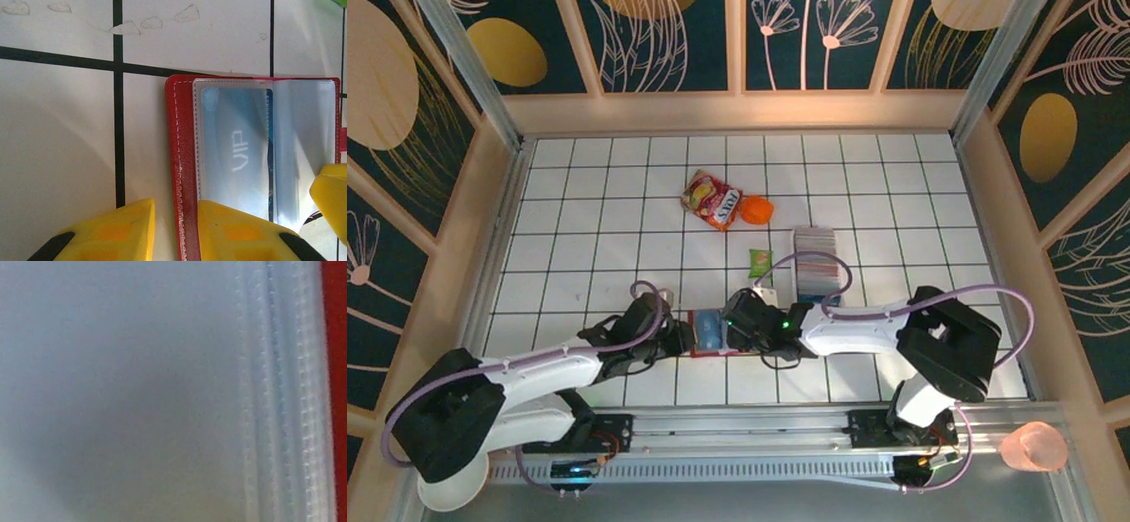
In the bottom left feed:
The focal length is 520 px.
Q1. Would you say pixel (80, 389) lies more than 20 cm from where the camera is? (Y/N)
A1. N.

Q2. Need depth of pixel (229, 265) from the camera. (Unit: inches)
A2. 3.3 in.

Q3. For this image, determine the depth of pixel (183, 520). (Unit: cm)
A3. 8.9 cm.

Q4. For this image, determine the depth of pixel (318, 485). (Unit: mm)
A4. 89 mm.

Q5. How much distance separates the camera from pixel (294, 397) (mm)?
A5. 86 mm.

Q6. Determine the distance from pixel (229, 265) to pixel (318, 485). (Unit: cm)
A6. 3.8 cm.

